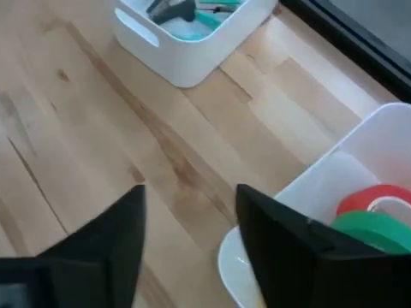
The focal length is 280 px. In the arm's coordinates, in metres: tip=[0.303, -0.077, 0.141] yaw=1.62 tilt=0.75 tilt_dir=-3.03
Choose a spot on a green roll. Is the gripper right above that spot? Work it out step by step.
Green roll: pixel (382, 230)
Spot straight below the gripper: (192, 238)
Gap right in the image ≈ 0.121 m
Gap up in the image ≈ -0.002 m
Image right, in the arm's axes = (cos(yaw), sin(yaw)) = (cos(1.62), sin(1.62)) = (-0.049, 0.999)
Image up, in the arm's axes = (-sin(yaw), cos(yaw)) = (-0.999, -0.049)
Move = gap right * image right + gap up * image up = 0.121 * (-0.049, 0.999) + (-0.002) * (-0.999, -0.049) = (-0.004, 0.121) m
Target = tip + move = (0.303, -0.077) + (-0.004, 0.121) = (0.299, 0.044) m
Distance to move = sqrt((-0.004)^2 + 0.121^2) = 0.121 m
Lined up (within 0.02 m)? 0.121 >= 0.02, so no
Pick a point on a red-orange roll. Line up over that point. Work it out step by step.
Red-orange roll: pixel (382, 202)
Spot straight below the gripper: (192, 238)
Gap right in the image ≈ 0.144 m
Gap up in the image ≈ 0.021 m
Image right, in the arm's axes = (cos(yaw), sin(yaw)) = (cos(1.62), sin(1.62)) = (-0.049, 0.999)
Image up, in the arm's axes = (-sin(yaw), cos(yaw)) = (-0.999, -0.049)
Move = gap right * image right + gap up * image up = 0.144 * (-0.049, 0.999) + 0.021 * (-0.999, -0.049) = (-0.028, 0.143) m
Target = tip + move = (0.303, -0.077) + (-0.028, 0.143) = (0.275, 0.066) m
Distance to move = sqrt((-0.028)^2 + 0.143^2) = 0.146 m
Lined up before the move (within 0.02 m)? 0.146 >= 0.02, so no
